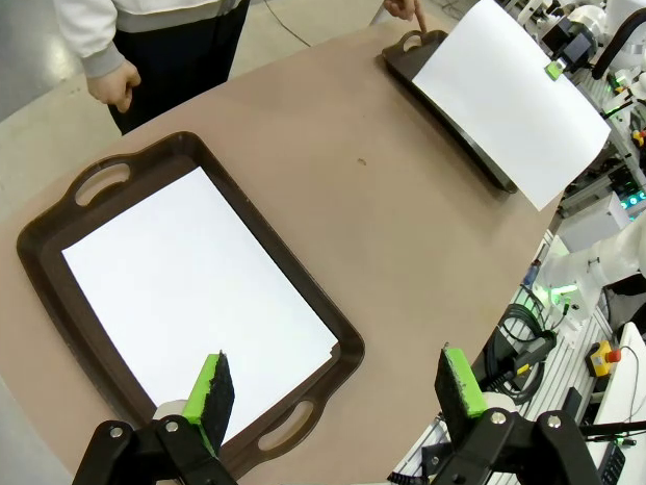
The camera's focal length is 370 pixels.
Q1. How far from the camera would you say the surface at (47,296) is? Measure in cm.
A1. 36.0

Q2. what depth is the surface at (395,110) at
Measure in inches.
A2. 26.7

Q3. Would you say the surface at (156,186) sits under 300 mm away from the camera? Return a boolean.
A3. False

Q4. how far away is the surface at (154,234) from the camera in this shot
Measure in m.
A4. 0.441

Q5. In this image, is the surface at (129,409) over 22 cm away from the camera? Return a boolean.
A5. True

